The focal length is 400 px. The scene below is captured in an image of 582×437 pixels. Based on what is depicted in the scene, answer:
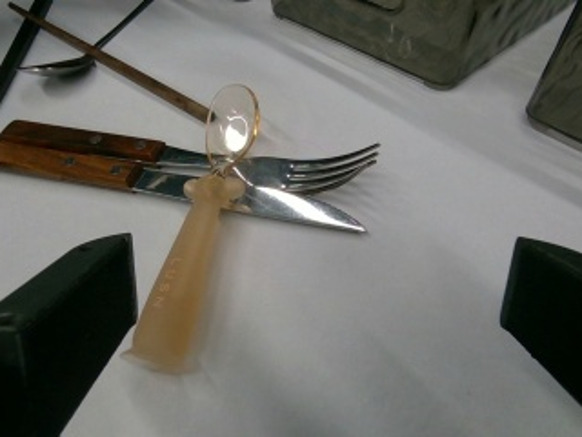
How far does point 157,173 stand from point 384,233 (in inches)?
4.18

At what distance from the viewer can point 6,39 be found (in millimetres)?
301

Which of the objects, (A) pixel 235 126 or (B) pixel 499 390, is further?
(A) pixel 235 126

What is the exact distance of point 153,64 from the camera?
0.844 ft

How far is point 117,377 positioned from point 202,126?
13.1 cm

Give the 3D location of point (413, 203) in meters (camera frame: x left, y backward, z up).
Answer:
(-0.052, -0.169, 0.007)

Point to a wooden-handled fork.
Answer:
(293, 168)

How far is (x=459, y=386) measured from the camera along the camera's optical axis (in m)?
0.12

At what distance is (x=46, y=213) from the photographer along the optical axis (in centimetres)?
18.2

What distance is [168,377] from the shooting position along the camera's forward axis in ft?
0.43

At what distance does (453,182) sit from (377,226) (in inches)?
1.63

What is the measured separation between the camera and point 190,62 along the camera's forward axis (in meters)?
0.25

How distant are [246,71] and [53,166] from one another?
0.12 m

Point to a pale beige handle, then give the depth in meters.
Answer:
(182, 277), 0.139 meters

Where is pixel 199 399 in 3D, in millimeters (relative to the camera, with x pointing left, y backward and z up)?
(30, -127, -59)

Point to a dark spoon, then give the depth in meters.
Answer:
(64, 64), 0.253 meters

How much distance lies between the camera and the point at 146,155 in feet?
0.61

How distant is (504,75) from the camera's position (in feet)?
0.71

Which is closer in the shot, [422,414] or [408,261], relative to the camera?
[422,414]

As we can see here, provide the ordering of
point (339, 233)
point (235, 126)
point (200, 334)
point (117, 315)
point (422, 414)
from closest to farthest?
point (117, 315) < point (422, 414) < point (200, 334) < point (339, 233) < point (235, 126)
